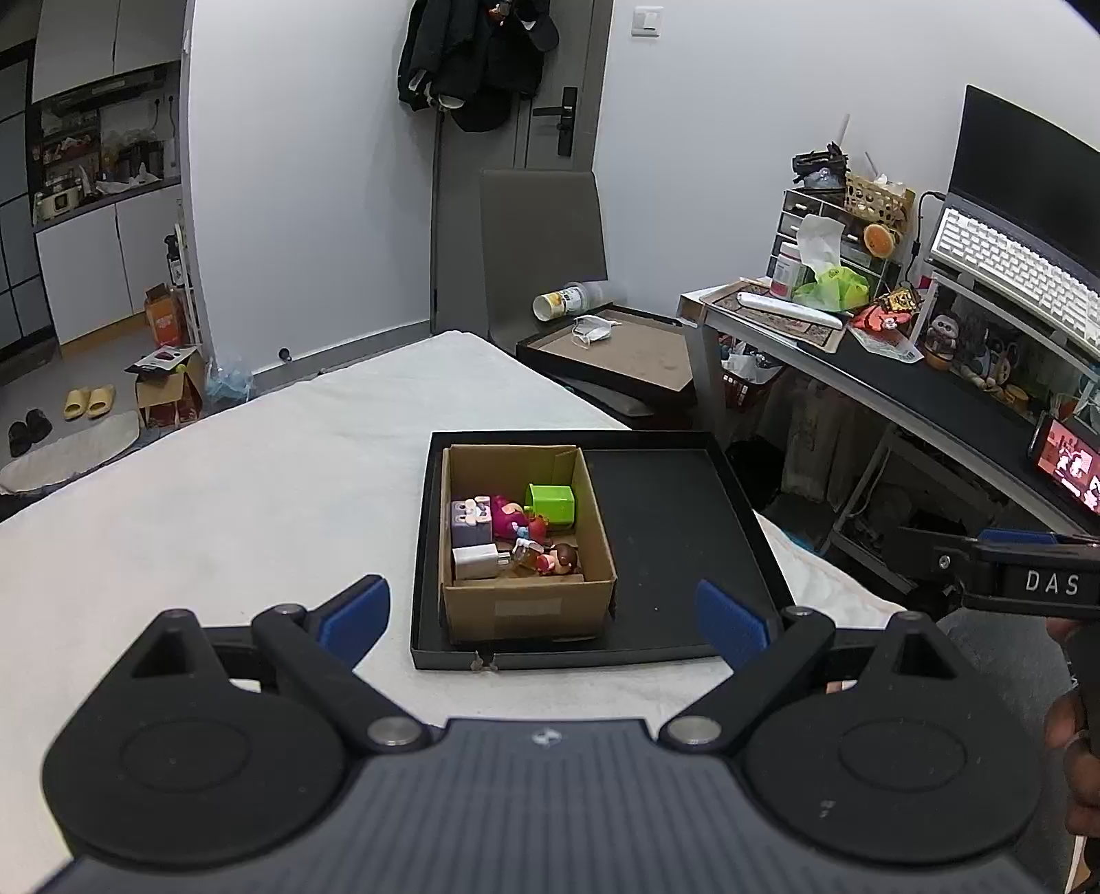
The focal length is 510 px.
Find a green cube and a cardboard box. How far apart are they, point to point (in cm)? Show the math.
Green cube: pixel (551, 500), depth ≈ 57.9 cm
Cardboard box: pixel (521, 603), depth ≈ 44.4 cm
Gap in the image plane ≈ 8.6 cm
Depth gap = 57.9 - 44.4 = 13.5 cm
Distance = √(gap in the image plane² + depth gap²) = √(8.6² + 13.5²) = 16.0 cm
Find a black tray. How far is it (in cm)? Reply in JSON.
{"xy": [681, 522], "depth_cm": 65.1}
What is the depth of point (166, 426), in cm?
142.2
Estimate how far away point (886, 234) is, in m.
0.658
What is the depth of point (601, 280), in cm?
134.4
